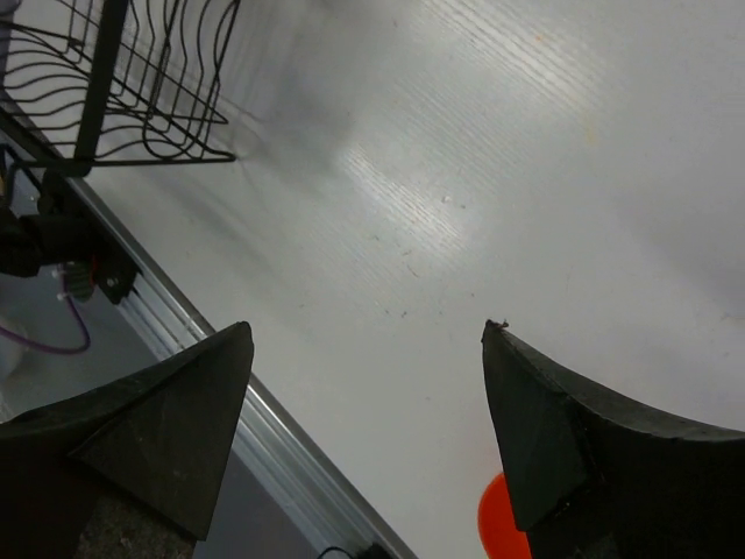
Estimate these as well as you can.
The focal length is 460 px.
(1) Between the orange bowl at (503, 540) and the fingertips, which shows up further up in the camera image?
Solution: The fingertips
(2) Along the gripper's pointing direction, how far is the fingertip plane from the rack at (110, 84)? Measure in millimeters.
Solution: 197
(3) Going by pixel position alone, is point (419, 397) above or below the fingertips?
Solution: Below
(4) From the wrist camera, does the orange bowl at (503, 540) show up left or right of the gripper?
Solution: right
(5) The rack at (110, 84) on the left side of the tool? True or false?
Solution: True
